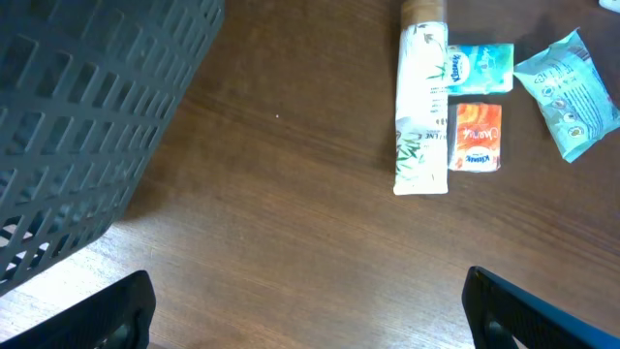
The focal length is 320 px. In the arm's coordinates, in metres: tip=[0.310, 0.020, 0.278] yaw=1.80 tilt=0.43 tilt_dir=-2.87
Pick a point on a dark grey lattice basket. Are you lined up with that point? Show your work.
Dark grey lattice basket: at (102, 56)
Where the gripper would land: (313, 196)
Offset right in the image ≈ -0.135 m
Offset up in the image ≈ 0.104 m
Image right, in the arm's axes = (cos(yaw), sin(yaw)) = (cos(1.80), sin(1.80)) = (-0.227, 0.974)
Image up, in the arm's axes = (-sin(yaw), cos(yaw)) = (-0.974, -0.227)
Move = offset right × image right + offset up × image up = -0.135 × (-0.227, 0.974) + 0.104 × (-0.974, -0.227) = (-0.071, -0.155) m
Target = tip + move = (0.310, 0.020) + (-0.071, -0.155) = (0.239, -0.135) m
Distance to move = √((-0.071)² + (-0.155)²) = 0.170 m
Lined up (within 0.02 m)? 0.170 ≥ 0.02, so no
